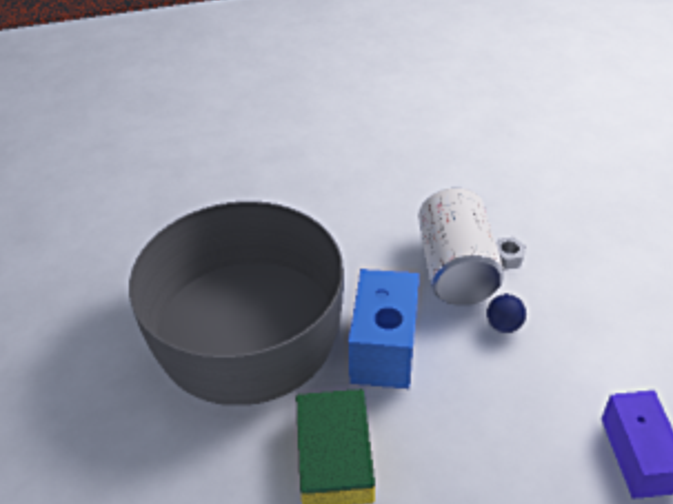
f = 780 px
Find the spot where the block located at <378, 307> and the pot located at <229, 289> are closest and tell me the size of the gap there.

1.2 cm

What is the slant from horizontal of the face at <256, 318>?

0 deg

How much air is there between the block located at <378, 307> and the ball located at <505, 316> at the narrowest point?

7.0 cm

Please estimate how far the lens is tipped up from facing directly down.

45 deg

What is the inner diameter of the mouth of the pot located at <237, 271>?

19.5 cm

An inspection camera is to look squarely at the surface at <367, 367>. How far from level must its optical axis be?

0 deg

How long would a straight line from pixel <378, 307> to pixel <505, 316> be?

12.9 cm

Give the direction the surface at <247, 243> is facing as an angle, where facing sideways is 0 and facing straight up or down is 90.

8 deg

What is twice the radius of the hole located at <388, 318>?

2.7 cm

